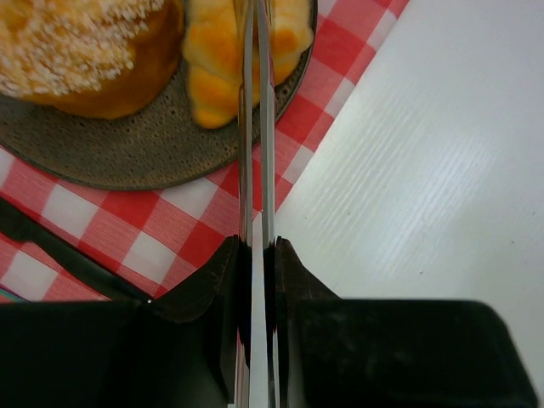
Query: Give a pixel on the dark round plate, and its distance along the optical axis in cm.
Result: x=110, y=153, 22.1 centimetres
Query: Find the croissant and give the pixel.
Result: x=212, y=59
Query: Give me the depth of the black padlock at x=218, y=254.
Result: no black padlock visible
Query: Give me the range from the camera to the red-and-white checked cloth at x=170, y=246.
Result: 23.5 centimetres
